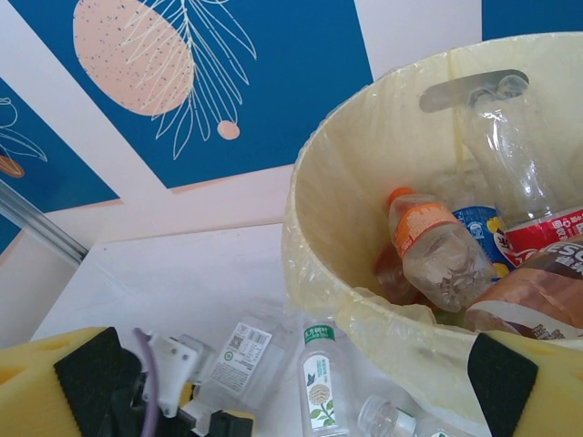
the white printed label at [240, 357] major axis length - 8.0 cm.
the pale yellow bin at [377, 145] to the white printed label at [240, 357] dist - 32.2 cm.
